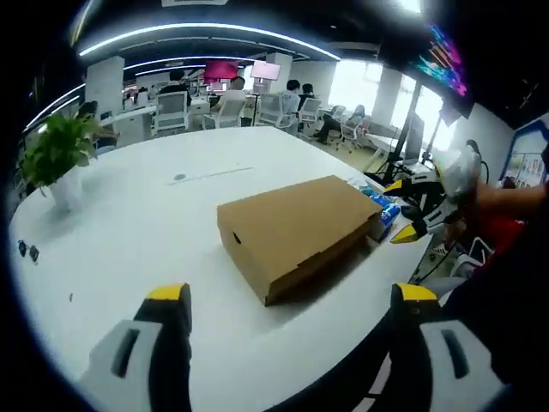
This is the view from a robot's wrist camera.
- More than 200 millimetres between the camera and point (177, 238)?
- yes
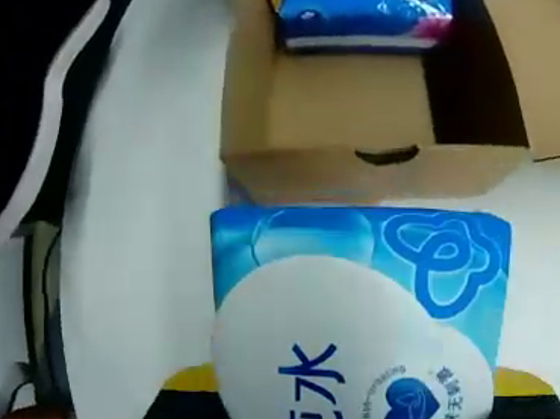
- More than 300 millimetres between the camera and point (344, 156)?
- no
